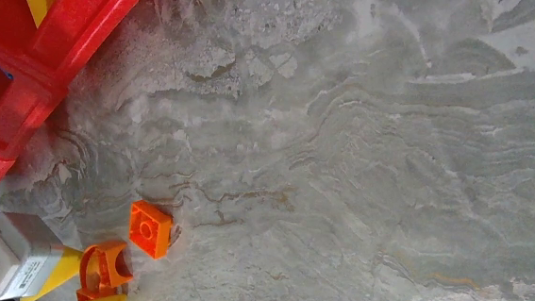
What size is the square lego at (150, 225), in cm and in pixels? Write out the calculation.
Physical size: about 3.5 cm
Edges: (147, 254), (153, 205)
Size in the image = sqrt((153 - 147)^2 + (254 - 205)^2) = 49 px
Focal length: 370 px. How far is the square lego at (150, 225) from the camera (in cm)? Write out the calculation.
Depth = focal length * physical size / size in the image = 370 * 3.5 / 49 = 26.4 cm
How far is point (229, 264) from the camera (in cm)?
23.9
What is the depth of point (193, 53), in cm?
21.6
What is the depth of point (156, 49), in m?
0.23
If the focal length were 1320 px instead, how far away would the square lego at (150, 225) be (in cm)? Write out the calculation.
Depth = focal length * physical size / size in the image = 1320 * 3.5 / 49 = 94.3 cm
